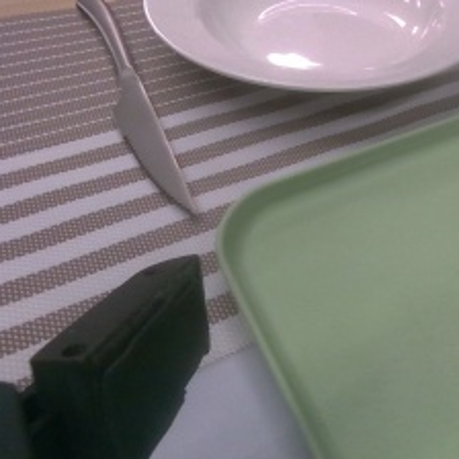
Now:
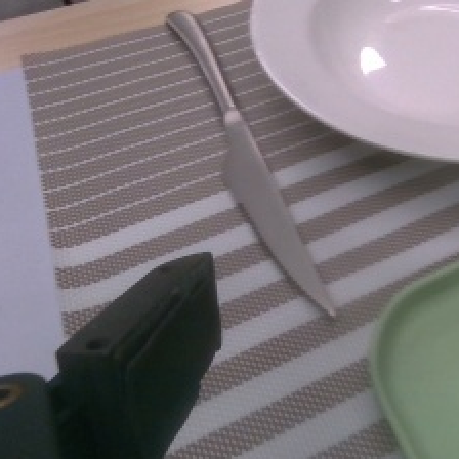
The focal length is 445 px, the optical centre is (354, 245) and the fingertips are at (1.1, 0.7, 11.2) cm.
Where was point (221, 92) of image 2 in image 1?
[120, 56]
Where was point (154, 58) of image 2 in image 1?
[62, 32]
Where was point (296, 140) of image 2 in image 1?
[185, 94]
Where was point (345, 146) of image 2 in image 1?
[228, 99]
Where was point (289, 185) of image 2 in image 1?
[174, 126]
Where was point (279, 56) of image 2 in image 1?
[167, 18]
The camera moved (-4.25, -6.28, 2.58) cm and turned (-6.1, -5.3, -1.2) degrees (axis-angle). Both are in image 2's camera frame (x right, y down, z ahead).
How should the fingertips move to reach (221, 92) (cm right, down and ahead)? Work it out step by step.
Same point in image 1: (120, 56)
Lens distortion: small
With the camera's turn undone = (120, 56) rotated by (6.1, 5.3, 1.2) degrees = (164, 2)
Disparity in y = 2 - 92 = -90 px
Pixels from centre = 2 - 245 = -243 px
Depth = (focal length · move down - pixels from centre · move ahead) / disparity = (445 · (-6.28) - (-243) · 2.58) / (-90) = (-2794.6 - (-626.94)) / (-90) = -2167.66 / (-90) = 24.1 cm
Right of the camera = (x - centre x) · depth / focal length = (221 - 354) · 24.1 / 445 = -7.2 cm
Down from the camera = (y - centre y) · depth / focal length = (92 - 245) · 24.1 / 445 = -8.3 cm
From the fingertips = (right, down, depth) - fingertips = (-7.2, -8.3, 24.1) - (1.1, 0.7, 11.2) = (-8.3, -9.0, 12.9) cm
Between the fingers? no
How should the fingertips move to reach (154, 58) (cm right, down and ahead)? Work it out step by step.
Same point in image 1: (62, 32)
Lens distortion: small
With the camera's turn undone = (62, 32) rotated by (6.1, 5.3, 1.2) degrees = (108, -21)
Disparity in y = -21 - 58 = -79 px
Pixels from centre = -21 - 245 = -266 px
Depth = (focal length · move down - pixels from centre · move ahead) / disparity = (445 · (-6.28) - (-266) · 2.58) / (-79) = (-2794.6 - (-686.28)) / (-79) = -2108.32 / (-79) = 26.7 cm
Right of the camera ≈ -12.1 cm
Down from the camera ≈ -11.3 cm
From the fingertips = (right, down, depth) - fingertips = (-12.1, -11.3, 26.7) - (1.1, 0.7, 11.2) = (-13.2, -12.0, 15.5) cm
Between the fingers? no
